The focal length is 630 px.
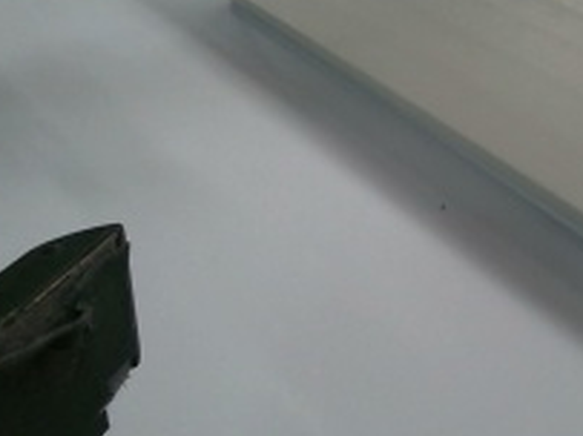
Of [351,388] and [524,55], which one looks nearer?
[351,388]

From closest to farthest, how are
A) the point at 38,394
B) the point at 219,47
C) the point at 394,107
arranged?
1. the point at 38,394
2. the point at 394,107
3. the point at 219,47

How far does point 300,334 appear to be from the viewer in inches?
9.87

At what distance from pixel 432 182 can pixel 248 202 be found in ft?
0.29

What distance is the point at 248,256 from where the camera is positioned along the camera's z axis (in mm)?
281

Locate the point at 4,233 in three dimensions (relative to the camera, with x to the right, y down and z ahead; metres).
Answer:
(-0.131, 0.007, 0.309)

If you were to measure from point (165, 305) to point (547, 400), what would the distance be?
15.6 cm

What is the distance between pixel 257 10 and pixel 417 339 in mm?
245

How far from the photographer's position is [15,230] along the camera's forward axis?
309mm

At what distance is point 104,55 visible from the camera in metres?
0.40

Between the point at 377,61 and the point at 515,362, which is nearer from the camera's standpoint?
the point at 515,362

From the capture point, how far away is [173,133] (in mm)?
343

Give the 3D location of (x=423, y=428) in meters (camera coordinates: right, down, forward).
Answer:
(0.047, 0.075, 0.217)

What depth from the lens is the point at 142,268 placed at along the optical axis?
0.28m

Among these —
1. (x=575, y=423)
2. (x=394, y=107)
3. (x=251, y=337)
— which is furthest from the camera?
(x=394, y=107)

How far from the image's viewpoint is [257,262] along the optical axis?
0.911 feet

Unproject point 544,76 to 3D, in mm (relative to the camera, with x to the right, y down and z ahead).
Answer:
(133, -75, 313)

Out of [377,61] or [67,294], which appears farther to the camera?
[377,61]

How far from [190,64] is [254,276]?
16.8cm

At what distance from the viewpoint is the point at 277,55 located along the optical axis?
0.38 m

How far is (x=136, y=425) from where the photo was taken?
0.773 feet

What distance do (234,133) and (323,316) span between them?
0.13 m

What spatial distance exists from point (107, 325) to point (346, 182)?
0.23m
